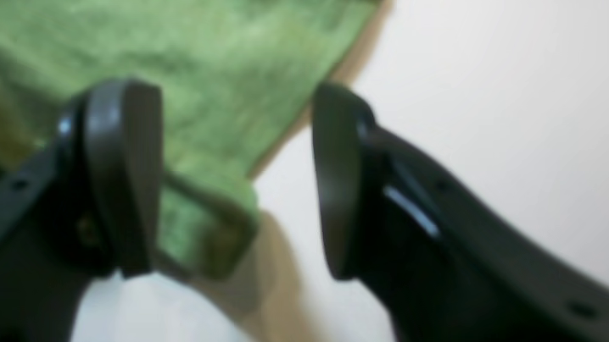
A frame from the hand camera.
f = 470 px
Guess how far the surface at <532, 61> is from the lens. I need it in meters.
0.168 m
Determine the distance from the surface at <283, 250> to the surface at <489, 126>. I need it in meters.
0.080 m
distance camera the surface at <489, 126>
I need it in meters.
0.164 m
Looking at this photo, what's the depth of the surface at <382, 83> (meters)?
0.163 m
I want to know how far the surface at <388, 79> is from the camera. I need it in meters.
0.164 m
